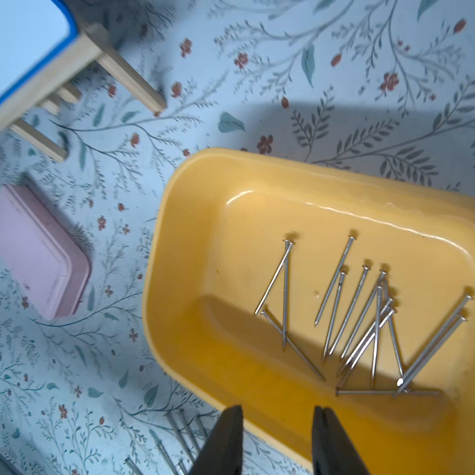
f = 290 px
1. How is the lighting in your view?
The lighting is soft and somewhat dim, with shadows beside and inside the bin.
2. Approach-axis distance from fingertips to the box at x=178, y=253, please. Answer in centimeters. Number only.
16.1
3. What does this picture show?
It shows a yellow plastic bin holding a number of metal nails, resting on a floral-patterned surface, with dark gripper fingertips at the bottom edge.
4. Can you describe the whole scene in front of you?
A yellow bin with scattered nails in it sits on a pale blue surface printed with leaves and small red flowers. To its left are a pink rounded object and, in the upper corner, part of a blue-edged item with wooden legs. A few more thin metal pieces lie outside the bin near the bottom, close to the dark gripper tips.
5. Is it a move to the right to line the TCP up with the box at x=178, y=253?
no
